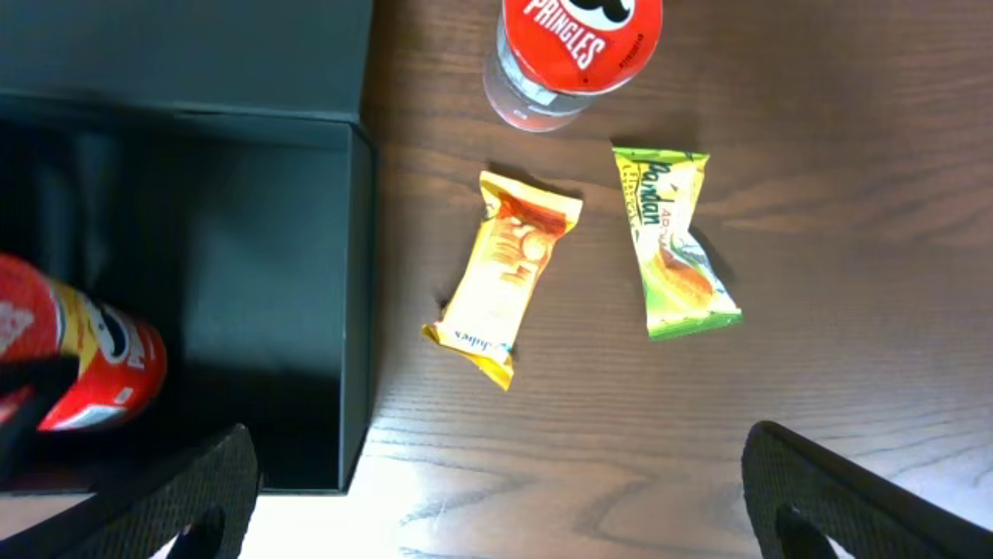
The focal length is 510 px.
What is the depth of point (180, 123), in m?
0.251
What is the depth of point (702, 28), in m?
0.320
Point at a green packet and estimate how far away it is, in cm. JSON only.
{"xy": [691, 308], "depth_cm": 30.9}
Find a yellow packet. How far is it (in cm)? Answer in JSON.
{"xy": [532, 216], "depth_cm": 30.0}
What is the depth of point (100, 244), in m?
0.294
